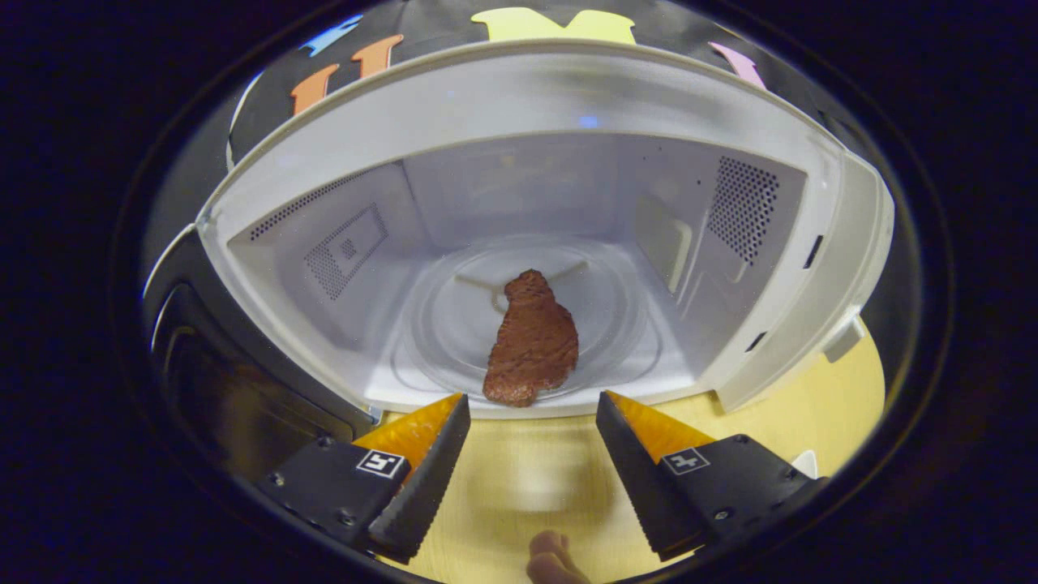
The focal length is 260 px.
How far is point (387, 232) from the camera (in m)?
0.273
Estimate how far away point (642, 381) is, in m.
0.180
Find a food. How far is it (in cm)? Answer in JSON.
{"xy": [531, 366], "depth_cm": 20.9}
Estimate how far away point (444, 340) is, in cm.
24.7
